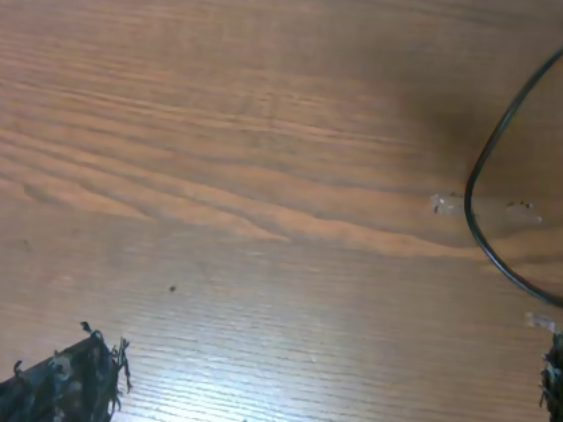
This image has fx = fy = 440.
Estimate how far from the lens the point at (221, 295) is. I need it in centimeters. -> The distance from the camera to the point at (221, 295) is 32.1 cm.
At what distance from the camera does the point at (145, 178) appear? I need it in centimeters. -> Seen from the camera, the point at (145, 178) lies at a depth of 34.1 cm.
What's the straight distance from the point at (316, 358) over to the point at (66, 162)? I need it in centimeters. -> The point at (316, 358) and the point at (66, 162) are 24.2 cm apart.
